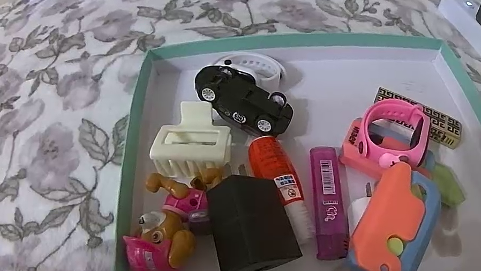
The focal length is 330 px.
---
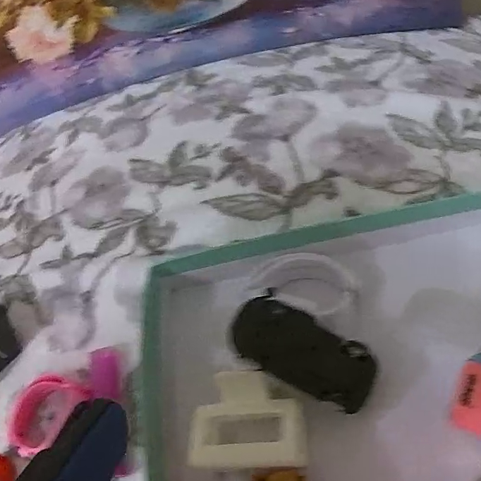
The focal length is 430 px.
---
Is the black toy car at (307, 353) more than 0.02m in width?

yes

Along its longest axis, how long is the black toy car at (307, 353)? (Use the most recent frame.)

0.075m

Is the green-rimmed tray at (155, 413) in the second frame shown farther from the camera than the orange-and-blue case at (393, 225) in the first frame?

yes

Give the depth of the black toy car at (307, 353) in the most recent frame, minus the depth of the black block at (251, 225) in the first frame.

0.032m

